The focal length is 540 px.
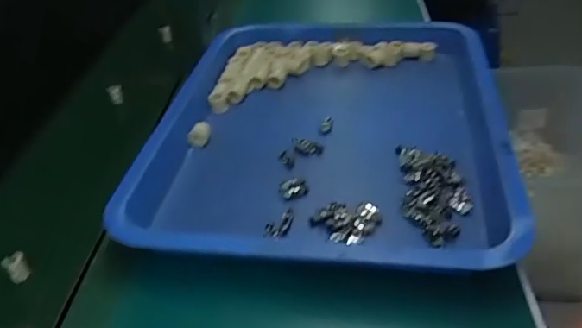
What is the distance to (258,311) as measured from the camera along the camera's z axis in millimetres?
448

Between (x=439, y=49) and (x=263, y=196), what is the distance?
340 millimetres

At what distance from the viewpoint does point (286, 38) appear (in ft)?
2.446

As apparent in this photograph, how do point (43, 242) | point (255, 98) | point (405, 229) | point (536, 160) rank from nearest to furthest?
point (405, 229) → point (255, 98) → point (43, 242) → point (536, 160)

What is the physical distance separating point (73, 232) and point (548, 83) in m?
1.225

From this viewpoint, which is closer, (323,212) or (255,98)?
(323,212)

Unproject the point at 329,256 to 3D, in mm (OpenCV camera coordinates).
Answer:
(28, 68, 392)

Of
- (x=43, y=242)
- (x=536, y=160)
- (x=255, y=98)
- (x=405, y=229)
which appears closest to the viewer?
(x=405, y=229)

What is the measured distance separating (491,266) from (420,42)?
0.403 metres

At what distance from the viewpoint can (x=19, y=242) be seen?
28.41 inches

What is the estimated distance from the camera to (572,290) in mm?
1247

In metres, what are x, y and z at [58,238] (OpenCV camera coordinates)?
(-0.322, 0.103, 0.742)

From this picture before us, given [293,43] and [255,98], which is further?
[293,43]

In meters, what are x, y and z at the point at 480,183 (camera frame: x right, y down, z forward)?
(0.169, 0.017, 0.477)

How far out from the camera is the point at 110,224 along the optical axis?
42.3cm

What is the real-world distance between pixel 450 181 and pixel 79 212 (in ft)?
1.717

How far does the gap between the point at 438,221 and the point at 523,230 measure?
7.6 cm

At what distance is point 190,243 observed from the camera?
40.9cm

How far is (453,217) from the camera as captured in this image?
0.458 meters

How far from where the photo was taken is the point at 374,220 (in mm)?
459

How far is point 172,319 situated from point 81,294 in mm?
76

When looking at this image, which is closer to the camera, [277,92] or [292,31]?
[277,92]

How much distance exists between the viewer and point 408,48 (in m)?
0.701
